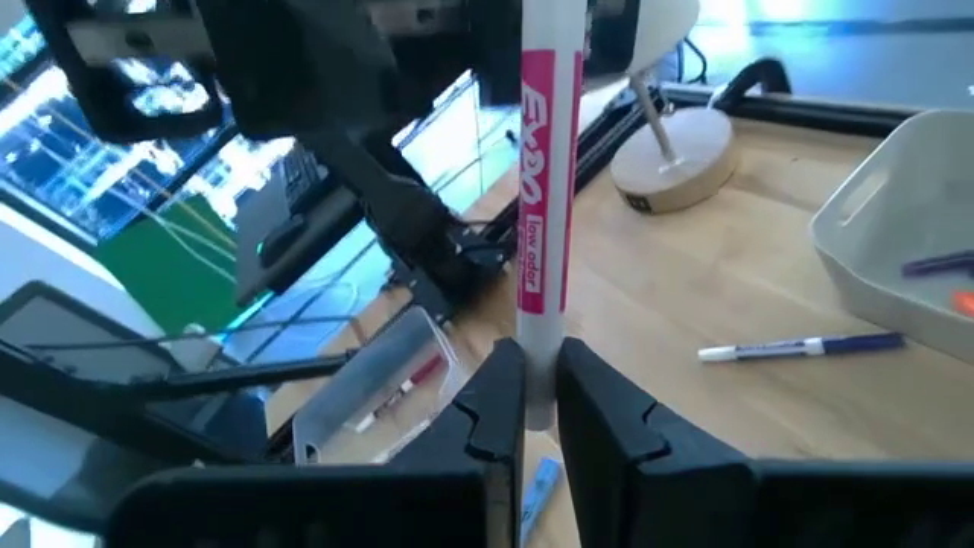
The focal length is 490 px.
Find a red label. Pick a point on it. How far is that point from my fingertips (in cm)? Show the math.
Where the fingertips would meet: pixel (544, 358), depth ≈ 10.9 cm
Red label: pixel (544, 198), depth ≈ 8.6 cm
Ahead = object depth - fingertip depth = 8.6 - 10.9 = -2.3 cm
Right of the fingertips ≈ -0.2 cm
Down from the fingertips ≈ -3.2 cm
Total distance = √(ahead² + right² + down²) = √((-2.3)² + (-0.2)² + (-3.2)²) = 3.9 cm
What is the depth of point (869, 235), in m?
0.370
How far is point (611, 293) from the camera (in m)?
0.518
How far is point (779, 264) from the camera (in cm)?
42.9
